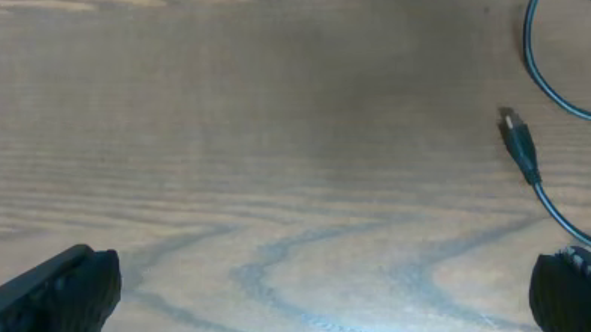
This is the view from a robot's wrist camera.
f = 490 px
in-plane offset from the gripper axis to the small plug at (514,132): Right: 13 centimeters, then down: 10 centimeters.
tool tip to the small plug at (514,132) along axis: 24 centimeters.
